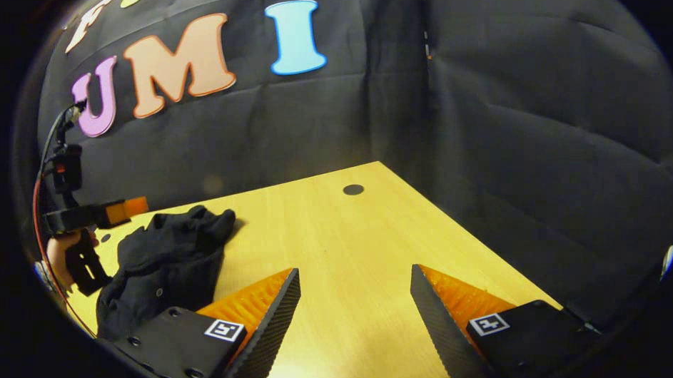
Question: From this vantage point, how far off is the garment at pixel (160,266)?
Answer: 12.4 inches

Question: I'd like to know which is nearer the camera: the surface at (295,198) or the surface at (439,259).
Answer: The surface at (439,259)

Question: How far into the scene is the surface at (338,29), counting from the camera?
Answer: 22.6 inches

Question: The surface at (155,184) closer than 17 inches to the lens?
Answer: No

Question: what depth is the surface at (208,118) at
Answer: 23.4 inches

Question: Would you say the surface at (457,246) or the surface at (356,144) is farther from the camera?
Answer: The surface at (356,144)

